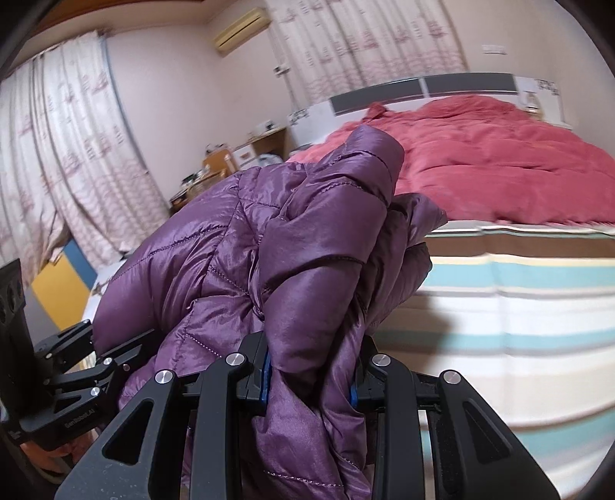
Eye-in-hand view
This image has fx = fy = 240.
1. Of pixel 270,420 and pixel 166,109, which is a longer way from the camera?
Pixel 166,109
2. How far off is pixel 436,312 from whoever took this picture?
~8.5 in
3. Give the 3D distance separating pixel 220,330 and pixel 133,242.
~70.1 in
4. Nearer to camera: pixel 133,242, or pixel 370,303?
Pixel 370,303
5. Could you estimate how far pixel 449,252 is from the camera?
~11.0 in
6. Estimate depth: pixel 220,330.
~4.3 in
